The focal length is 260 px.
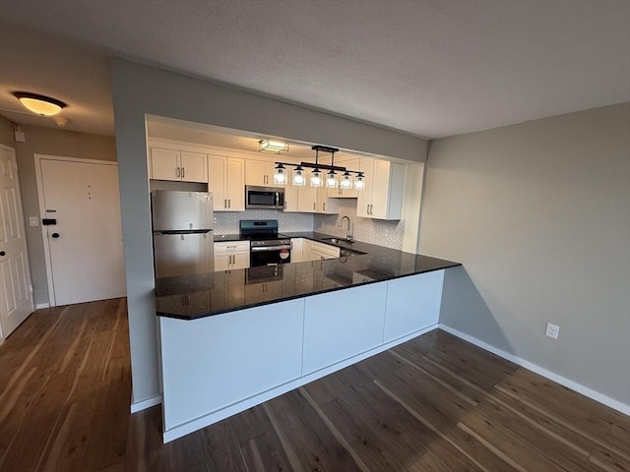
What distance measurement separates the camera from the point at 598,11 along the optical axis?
3.44 ft

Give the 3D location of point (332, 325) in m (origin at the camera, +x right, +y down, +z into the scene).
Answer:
(0.15, 0.79, 2.28)

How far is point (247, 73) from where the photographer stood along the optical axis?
5.52 feet

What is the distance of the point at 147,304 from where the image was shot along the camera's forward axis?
1.82 m

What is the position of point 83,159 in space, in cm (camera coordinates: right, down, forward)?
(-317, -104, 355)

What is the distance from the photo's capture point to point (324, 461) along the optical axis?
5.10 feet

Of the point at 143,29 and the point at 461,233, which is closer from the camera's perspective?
the point at 143,29

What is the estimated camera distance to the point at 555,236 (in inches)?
91.0

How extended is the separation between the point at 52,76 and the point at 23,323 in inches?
117

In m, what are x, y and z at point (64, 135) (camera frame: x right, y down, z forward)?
(-3.29, -1.33, 3.41)

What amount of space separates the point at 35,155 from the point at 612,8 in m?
5.20

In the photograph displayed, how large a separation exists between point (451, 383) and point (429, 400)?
36cm

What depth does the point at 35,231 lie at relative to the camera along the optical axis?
11.0ft

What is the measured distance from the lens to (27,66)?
5.49ft

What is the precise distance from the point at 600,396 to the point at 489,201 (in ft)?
6.14

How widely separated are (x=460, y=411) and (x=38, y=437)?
2.89 metres

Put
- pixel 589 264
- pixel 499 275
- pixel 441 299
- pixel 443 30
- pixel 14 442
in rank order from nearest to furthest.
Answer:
1. pixel 443 30
2. pixel 14 442
3. pixel 589 264
4. pixel 499 275
5. pixel 441 299

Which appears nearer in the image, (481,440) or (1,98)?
(481,440)

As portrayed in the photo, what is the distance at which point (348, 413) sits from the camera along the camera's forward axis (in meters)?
1.92

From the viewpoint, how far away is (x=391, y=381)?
2297 mm

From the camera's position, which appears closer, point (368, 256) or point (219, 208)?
point (368, 256)

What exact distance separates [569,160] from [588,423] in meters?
2.06

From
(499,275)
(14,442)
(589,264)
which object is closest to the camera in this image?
(14,442)
